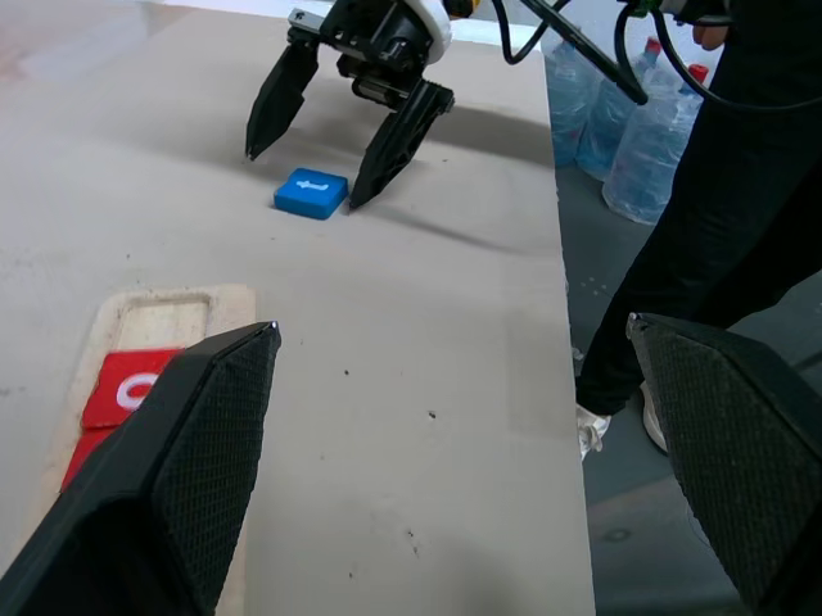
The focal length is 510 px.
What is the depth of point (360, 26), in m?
0.264
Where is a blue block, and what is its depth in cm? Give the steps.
Location: (312, 193)
Edge pixels: (282, 187), (342, 201)
Apparent span = sqrt((342 - 282)^2 + (201 - 187)^2) = 62 px
Physical span: about 3.2 cm
Distance = focal length * physical span / apparent span = 510 * 3.2 / 62 = 26.3 cm
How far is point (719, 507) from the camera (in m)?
0.074
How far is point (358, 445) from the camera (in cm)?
17.0
